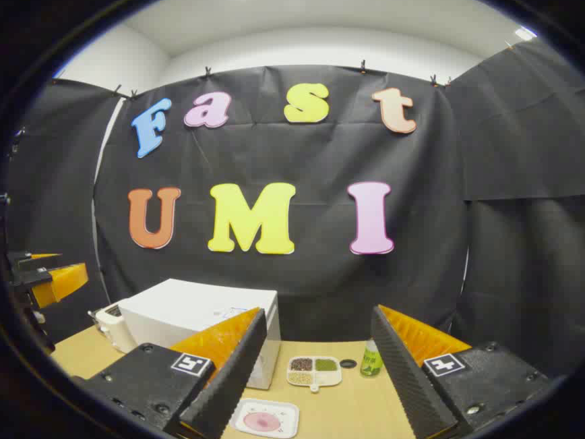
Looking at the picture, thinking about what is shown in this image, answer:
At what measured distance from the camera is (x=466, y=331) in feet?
1.89

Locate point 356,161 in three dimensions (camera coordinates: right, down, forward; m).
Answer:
(0.250, -0.266, 0.808)

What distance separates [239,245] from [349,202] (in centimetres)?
47.8

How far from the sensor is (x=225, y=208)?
0.85 m

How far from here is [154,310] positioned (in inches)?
16.80

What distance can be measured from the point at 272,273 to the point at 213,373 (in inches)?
31.18

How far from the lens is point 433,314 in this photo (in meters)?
0.73

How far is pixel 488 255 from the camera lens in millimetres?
539

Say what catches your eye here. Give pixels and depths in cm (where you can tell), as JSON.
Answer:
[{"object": "small black cap", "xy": [348, 363], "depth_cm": 52.0}, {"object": "table", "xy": [344, 417]}, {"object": "microwave", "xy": [196, 317], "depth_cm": 43.2}, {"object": "pink round food", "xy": [263, 419]}, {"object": "small white appliance", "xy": [108, 319]}]

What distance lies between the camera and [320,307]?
2.651ft

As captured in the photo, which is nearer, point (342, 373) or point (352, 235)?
point (342, 373)

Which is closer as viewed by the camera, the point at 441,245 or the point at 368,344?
the point at 368,344

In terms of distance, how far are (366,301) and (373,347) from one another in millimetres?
371

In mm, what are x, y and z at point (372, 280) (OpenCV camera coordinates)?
(313, 273, 781)

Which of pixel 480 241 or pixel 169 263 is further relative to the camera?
pixel 169 263

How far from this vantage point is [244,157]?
858mm

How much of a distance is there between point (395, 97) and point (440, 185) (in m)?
0.52

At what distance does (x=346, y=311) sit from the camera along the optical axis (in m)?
0.79
